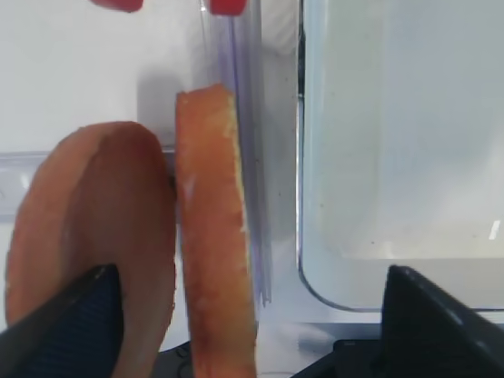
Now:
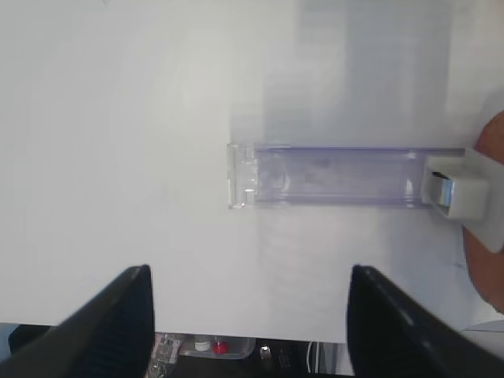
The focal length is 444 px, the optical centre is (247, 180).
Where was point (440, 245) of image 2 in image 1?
hidden
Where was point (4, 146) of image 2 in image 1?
out of view
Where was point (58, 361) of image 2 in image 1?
on the gripper
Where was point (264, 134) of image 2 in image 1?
out of view
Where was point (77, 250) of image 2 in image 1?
out of view
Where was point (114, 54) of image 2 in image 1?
out of view
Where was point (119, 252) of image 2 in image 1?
out of view
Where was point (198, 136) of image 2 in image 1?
out of view
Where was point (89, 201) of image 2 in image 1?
out of view
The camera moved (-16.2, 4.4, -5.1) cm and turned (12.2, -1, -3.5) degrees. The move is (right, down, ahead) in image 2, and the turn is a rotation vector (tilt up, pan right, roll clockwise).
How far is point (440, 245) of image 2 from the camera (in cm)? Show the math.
Match in image 1: hidden, so can't triangulate
Estimated depth: about 26.2 cm
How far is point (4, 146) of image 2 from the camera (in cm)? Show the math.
Match in image 1: out of view, so can't triangulate
Estimated depth: about 27.0 cm
